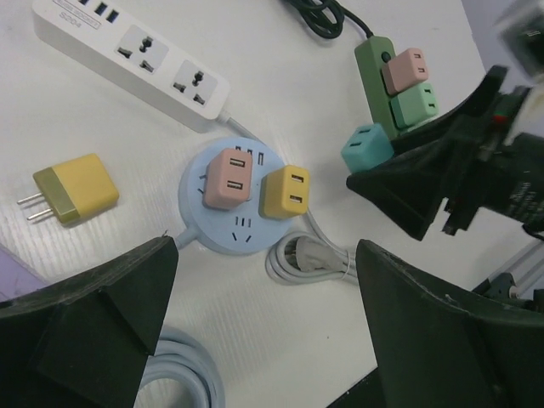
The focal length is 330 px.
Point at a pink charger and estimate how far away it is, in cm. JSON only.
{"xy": [405, 71], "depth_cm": 39.4}
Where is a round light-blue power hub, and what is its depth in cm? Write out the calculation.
Position in the image: (239, 231)
Opposite edges: (225, 138), (240, 254)
Span in the image = sqrt((240 - 225)^2 + (254 - 138)^2) = 117 px
Physical span: about 10.5 cm
Depth = focal length * physical span / span in the image = 330 * 10.5 / 117 = 29.6 cm
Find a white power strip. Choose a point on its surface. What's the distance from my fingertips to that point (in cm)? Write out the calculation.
Where the fingertips would meet: pixel (265, 243), depth: about 15.0 cm
White power strip: pixel (93, 31), depth: about 25.9 cm
Forward = object depth - fingertip depth = 25.9 - 15.0 = 10.9 cm
Right of the fingertips: about -13.9 cm
Down from the fingertips: about -15.5 cm
Straight-line distance = sqrt(forward^2 + right^2 + down^2) = sqrt(10.9^2 + (-13.9)^2 + (-15.5)^2) = 23.5 cm
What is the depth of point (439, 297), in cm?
8.0
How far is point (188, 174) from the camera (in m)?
0.282
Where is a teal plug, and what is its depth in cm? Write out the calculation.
Position in the image: (367, 149)
Opposite edges: (343, 158), (387, 136)
Span in the image = sqrt((387 - 343)^2 + (158 - 136)^2) = 49 px
Physical span: about 4.3 cm
Depth = focal length * physical span / span in the image = 330 * 4.3 / 49 = 29.0 cm
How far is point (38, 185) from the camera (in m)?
0.229
